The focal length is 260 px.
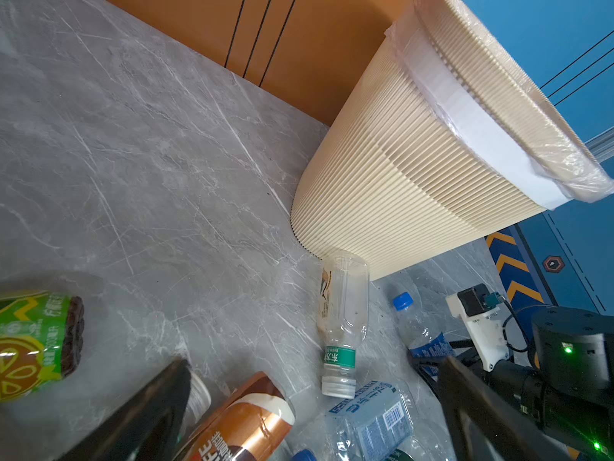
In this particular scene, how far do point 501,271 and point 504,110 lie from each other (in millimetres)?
773

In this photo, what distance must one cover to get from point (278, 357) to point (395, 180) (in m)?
0.234

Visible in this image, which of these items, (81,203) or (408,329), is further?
(408,329)

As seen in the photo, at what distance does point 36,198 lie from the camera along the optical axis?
0.266 meters

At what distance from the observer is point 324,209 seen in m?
0.346

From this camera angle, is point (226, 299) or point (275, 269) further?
point (275, 269)

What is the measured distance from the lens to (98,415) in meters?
0.221

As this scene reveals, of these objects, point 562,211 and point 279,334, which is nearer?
point 279,334

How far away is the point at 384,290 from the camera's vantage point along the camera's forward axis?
452 mm

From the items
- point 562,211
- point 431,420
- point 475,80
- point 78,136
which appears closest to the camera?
point 475,80

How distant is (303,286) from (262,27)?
0.432 meters

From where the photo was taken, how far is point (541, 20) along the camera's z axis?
0.439 metres

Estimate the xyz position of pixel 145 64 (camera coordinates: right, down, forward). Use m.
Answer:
(-0.252, -0.244, 0.410)

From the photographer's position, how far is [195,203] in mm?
347

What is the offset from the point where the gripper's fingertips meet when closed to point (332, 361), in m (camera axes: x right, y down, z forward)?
(0.028, 0.097, 0.216)

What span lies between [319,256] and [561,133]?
301mm

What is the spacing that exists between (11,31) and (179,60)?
0.196 m

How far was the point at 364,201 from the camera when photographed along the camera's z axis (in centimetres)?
29.6

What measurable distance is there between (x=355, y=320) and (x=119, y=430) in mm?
282

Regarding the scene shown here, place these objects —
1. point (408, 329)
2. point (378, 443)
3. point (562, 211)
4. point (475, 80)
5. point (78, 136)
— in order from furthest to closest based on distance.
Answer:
point (562, 211)
point (408, 329)
point (78, 136)
point (378, 443)
point (475, 80)

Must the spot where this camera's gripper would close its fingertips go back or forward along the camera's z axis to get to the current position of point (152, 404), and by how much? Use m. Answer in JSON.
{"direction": "back", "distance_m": 0.020}

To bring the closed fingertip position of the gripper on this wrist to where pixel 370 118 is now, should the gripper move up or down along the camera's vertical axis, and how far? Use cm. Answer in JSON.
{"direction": "up", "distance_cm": 15.6}

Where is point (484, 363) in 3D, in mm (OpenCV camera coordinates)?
(220, 154, 314)

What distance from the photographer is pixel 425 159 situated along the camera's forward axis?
231mm

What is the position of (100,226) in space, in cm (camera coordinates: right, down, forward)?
(-21.9, -0.4, 28.2)

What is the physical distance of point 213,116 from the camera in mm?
433

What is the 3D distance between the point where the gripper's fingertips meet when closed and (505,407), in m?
0.058
